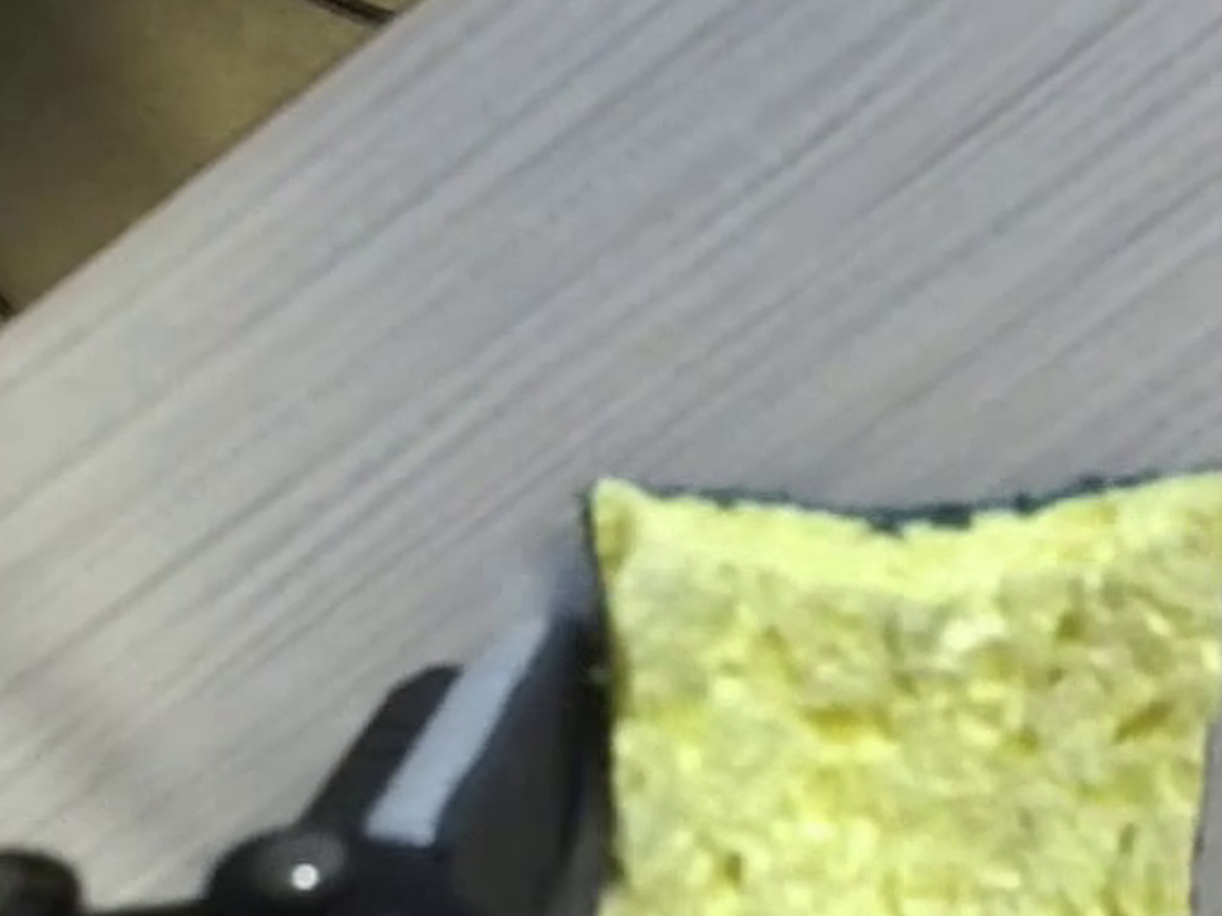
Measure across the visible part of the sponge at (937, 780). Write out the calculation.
Real span ~ 5.0 cm
Endpoints: (611, 785), (1207, 777)
Span in pixels = sqrt((1207 - 611)**2 + (785 - 777)**2) = 596 px
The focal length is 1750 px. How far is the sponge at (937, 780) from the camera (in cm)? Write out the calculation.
Distance from the camera = focal length * real span / span in pixels = 1750 * 5.0 / 596 = 14.7 cm
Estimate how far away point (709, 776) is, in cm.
14.4
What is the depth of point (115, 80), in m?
1.095
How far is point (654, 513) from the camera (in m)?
0.145
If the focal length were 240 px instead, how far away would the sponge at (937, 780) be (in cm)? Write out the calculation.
Distance from the camera = focal length * real span / span in pixels = 240 * 5.0 / 596 = 2.0 cm
